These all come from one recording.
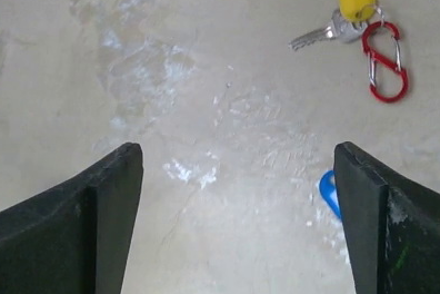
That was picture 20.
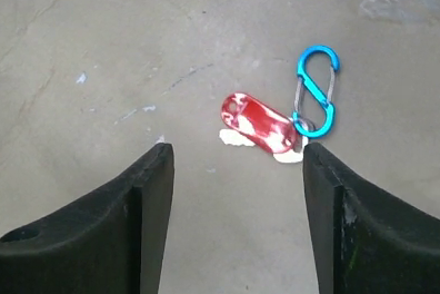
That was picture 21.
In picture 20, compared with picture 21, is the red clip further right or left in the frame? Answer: right
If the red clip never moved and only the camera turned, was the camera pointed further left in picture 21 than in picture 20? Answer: no
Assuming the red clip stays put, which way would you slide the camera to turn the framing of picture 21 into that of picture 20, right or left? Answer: left
